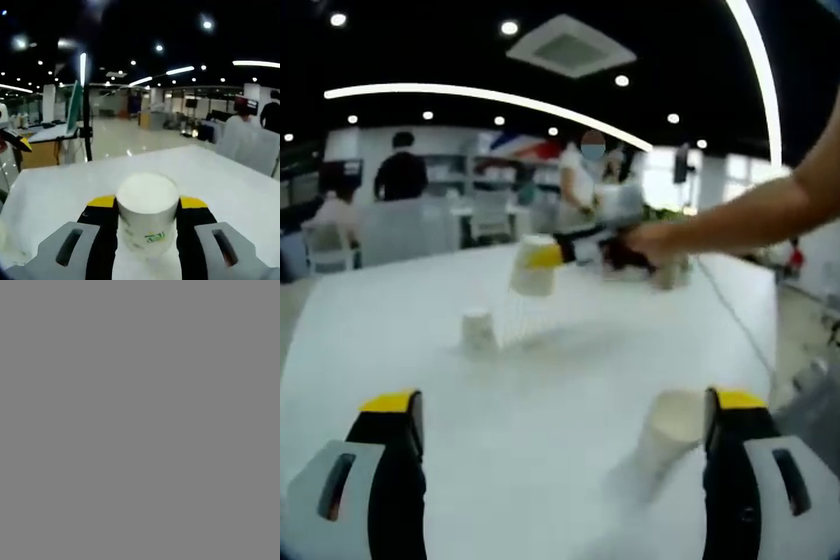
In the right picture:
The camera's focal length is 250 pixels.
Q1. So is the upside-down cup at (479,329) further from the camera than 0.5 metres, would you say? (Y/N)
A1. N.

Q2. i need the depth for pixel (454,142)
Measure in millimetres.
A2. 4317

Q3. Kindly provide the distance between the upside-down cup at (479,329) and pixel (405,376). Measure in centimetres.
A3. 15.6

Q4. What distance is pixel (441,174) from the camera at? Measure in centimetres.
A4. 432.7

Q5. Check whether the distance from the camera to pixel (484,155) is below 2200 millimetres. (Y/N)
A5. N.

